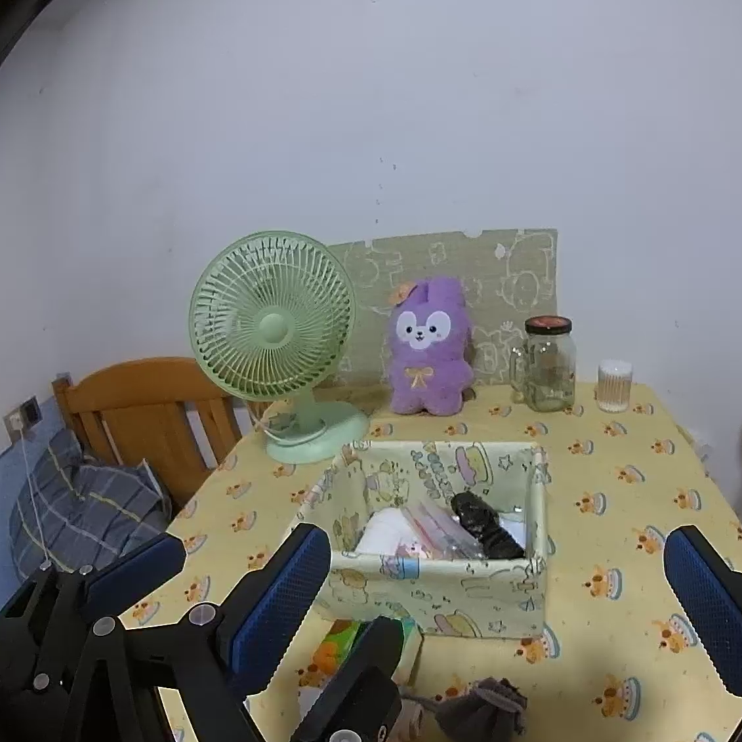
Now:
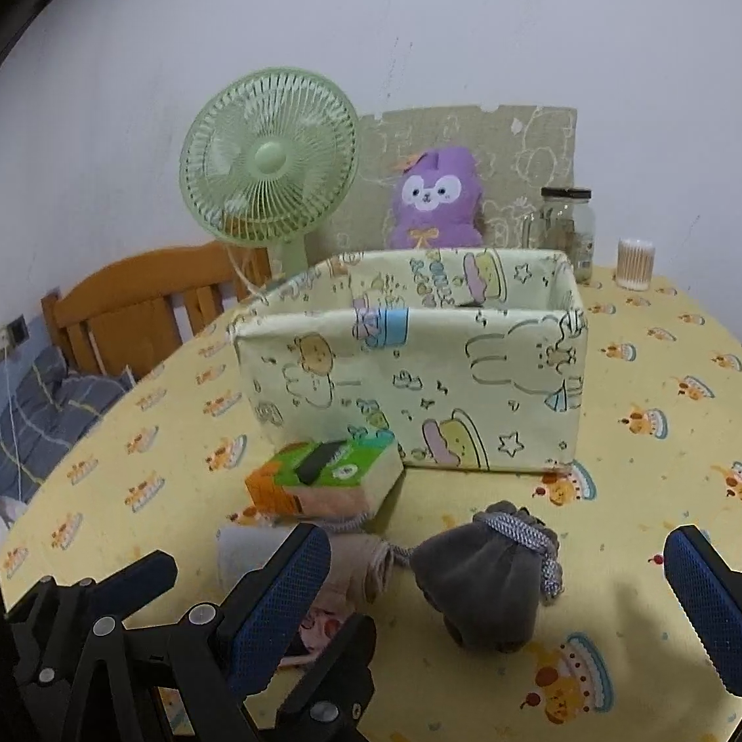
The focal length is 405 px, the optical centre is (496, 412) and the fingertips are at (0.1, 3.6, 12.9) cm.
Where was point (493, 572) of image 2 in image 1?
[484, 725]
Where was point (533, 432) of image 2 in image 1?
[512, 620]
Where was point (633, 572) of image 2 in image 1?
[581, 709]
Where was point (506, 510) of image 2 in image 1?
[491, 686]
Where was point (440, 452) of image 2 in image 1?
[447, 629]
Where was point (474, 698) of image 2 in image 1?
out of view
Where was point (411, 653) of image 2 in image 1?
out of view
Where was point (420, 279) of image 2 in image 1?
[420, 467]
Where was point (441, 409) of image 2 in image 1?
[446, 609]
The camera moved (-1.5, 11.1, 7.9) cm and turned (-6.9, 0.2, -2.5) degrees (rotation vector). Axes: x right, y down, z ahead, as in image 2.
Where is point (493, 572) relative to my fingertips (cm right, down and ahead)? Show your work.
Same point in image 1: (484, 725)
Lens distortion: too large to triangulate
Depth by eye ≈ 14.1 cm
Right of the camera ≈ -0.1 cm
Down from the camera ≈ 5.9 cm
From the fingertips = (right, down, depth) − fingertips = (-0.1, 5.9, 14.1) − (0.1, 3.6, 12.9) = (-0.2, 2.3, 1.2) cm
Between the fingers? no
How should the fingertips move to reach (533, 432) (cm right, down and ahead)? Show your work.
Same point in image 1: (512, 620)
Lens distortion: too large to triangulate
Depth by eye ≈ 21.1 cm
Right of the camera = (x − centre x) × depth ÷ focal length = (533 − 496) × 21.1 ÷ 405 = 1.9 cm
Down from the camera = (y − centre y) × depth ÷ focal length = (432 − 412) × 21.1 ÷ 405 = 1.0 cm
From the fingertips = (right, down, depth) − fingertips = (1.9, 1.0, 21.1) − (0.1, 3.6, 12.9) = (1.8, -2.6, 8.2) cm
Between the fingers? no
